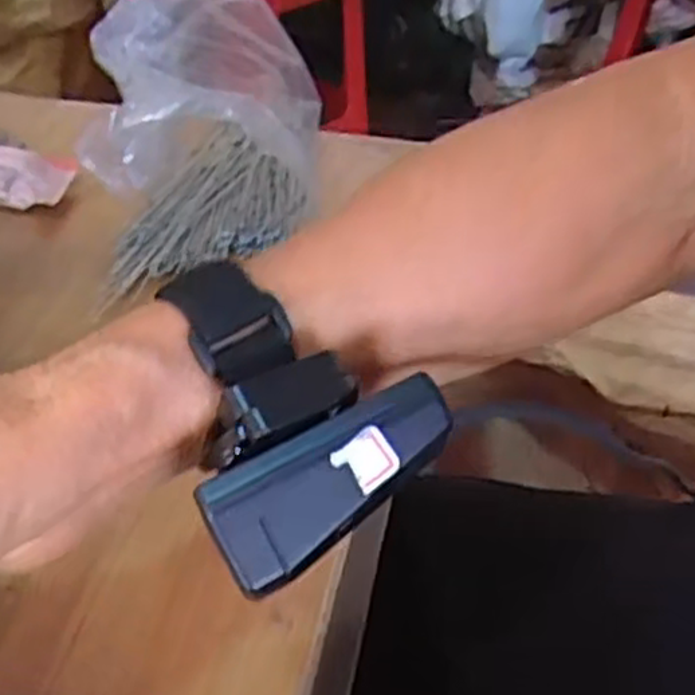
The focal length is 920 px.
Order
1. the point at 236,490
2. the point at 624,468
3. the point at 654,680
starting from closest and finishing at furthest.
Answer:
the point at 236,490, the point at 654,680, the point at 624,468

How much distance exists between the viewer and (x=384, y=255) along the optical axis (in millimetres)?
269

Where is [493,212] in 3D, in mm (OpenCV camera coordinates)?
(41, -39, 275)

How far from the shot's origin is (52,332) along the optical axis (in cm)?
44.9

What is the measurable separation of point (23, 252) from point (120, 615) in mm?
264

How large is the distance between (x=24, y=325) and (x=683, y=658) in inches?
13.17

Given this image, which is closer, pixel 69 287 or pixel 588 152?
pixel 588 152

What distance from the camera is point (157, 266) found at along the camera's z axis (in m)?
0.483

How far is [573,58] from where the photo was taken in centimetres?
223.7

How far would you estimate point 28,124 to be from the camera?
0.643 meters

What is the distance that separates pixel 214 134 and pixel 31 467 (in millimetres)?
409

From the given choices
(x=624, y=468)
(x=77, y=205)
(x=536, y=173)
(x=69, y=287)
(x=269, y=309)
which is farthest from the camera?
(x=624, y=468)

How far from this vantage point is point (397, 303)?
270 millimetres

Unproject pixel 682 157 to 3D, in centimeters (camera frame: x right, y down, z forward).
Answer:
(9.7, -5.6, 28.7)

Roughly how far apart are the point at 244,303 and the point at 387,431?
52mm

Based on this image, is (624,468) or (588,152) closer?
(588,152)

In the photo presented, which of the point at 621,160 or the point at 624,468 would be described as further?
the point at 624,468

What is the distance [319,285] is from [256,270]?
1.8cm

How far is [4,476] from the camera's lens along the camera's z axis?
21.6 centimetres

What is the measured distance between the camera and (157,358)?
238 millimetres

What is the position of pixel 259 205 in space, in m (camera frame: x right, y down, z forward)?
(-0.054, -0.085, 0.554)

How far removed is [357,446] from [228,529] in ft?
0.127

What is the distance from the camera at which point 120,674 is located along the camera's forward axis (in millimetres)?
313
